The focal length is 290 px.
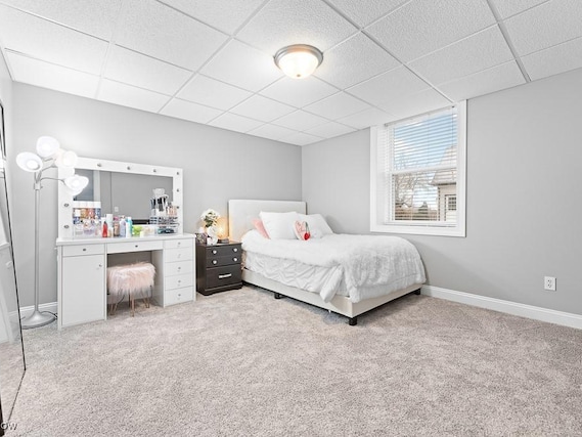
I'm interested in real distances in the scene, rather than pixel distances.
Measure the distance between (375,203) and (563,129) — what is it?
6.93 ft

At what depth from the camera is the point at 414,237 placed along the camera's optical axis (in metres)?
3.87

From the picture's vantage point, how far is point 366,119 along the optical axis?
3970 millimetres

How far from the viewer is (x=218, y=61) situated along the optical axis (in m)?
2.50

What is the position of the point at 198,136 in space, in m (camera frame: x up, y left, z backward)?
(1.18, 1.33, -4.13)

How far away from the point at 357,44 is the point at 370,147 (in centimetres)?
221

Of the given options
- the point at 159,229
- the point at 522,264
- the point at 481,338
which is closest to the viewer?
the point at 481,338

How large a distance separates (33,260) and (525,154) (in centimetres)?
517

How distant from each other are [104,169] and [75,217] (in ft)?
2.04

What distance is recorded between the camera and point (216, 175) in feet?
14.2

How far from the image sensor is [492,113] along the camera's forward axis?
3.18 metres

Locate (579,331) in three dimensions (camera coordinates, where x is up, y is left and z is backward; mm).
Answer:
(-1001, -2566, -2589)

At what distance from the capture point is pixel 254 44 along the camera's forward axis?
88.5 inches

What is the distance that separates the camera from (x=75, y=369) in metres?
1.93

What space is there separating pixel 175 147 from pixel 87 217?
1.39 m

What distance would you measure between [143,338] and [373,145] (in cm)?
375

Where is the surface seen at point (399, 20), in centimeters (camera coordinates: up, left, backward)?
(137, -75, -200)

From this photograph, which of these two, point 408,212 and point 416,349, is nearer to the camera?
point 416,349

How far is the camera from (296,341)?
2385mm

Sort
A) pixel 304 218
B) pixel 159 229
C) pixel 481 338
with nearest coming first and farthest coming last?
pixel 481 338, pixel 159 229, pixel 304 218

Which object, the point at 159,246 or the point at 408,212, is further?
the point at 408,212

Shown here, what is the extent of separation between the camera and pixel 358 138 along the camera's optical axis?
452 centimetres
